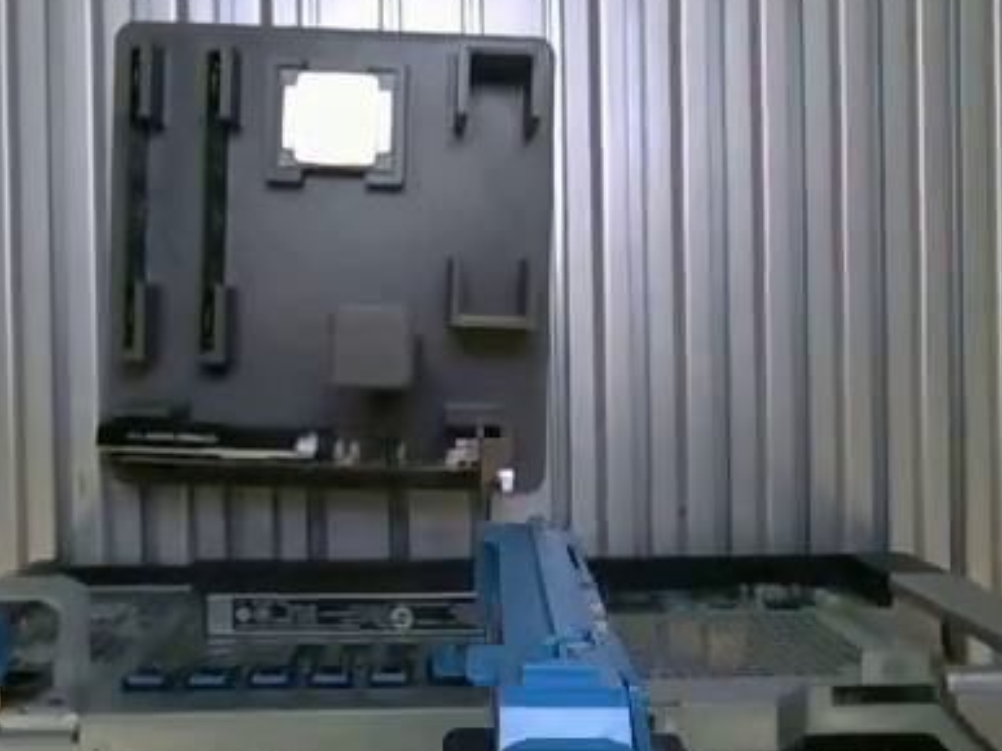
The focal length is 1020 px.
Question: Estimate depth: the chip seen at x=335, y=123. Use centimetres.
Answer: 46.4 centimetres

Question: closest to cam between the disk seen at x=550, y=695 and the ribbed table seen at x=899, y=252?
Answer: the disk

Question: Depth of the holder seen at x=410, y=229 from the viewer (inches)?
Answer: 18.9 inches

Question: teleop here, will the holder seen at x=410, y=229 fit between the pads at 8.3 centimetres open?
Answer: no

